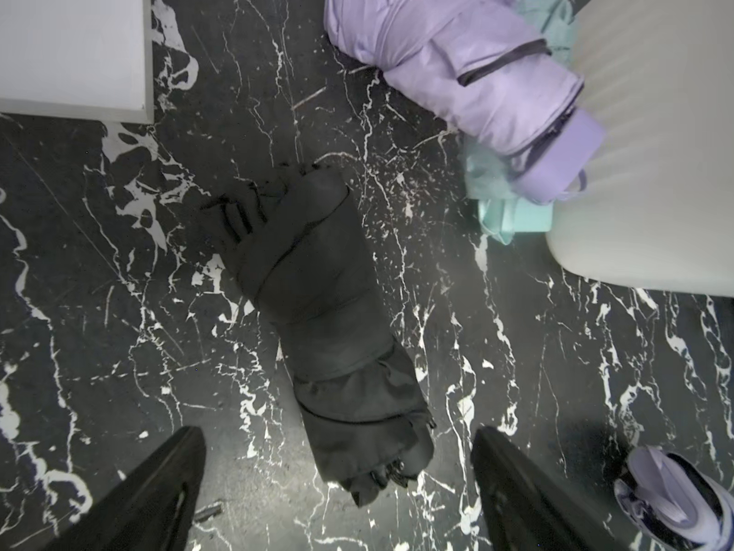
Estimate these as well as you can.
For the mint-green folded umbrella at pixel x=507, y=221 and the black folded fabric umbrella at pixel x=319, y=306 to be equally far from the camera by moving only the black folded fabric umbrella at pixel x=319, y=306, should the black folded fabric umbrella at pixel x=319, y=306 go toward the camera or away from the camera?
away from the camera
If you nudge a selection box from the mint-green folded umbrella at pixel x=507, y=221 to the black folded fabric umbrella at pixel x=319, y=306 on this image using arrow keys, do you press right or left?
left
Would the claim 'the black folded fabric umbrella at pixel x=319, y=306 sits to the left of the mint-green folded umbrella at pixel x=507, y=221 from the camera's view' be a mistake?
no
